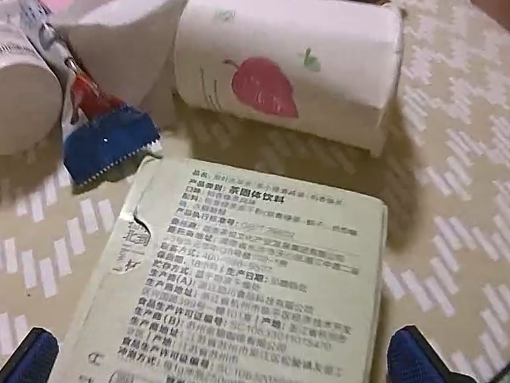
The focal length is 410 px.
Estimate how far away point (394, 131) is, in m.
0.173
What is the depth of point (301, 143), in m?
0.169
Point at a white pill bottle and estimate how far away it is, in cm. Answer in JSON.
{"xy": [4, 97], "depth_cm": 14.9}
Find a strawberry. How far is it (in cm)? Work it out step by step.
Pixel: (265, 86)
Endpoints: (254, 56), (267, 115)
Apparent span = sqrt((267 - 254)^2 + (115 - 56)^2) = 60 px
True span: about 2.2 cm
Depth = focal length * true span / apparent span = 410 * 2.2 / 60 = 15.0 cm
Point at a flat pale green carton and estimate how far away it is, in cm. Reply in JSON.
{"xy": [222, 362], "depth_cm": 9.0}
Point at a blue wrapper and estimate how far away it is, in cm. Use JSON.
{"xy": [106, 131], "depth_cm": 15.3}
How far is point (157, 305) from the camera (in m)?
0.098
